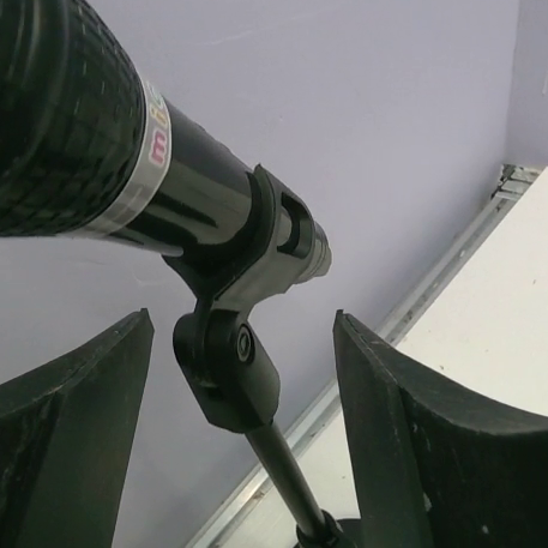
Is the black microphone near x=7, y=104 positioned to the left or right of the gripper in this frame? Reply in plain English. To center on the black microphone near x=7, y=104, the arm must translate left.
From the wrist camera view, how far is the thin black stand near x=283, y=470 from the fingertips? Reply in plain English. The gap from the gripper tips to the thin black stand near x=283, y=470 is around 66 millimeters.
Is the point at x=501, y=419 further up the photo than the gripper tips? No.
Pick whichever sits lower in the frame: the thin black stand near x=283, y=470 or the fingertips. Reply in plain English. In the frame, the thin black stand near x=283, y=470 appears lower than the fingertips.
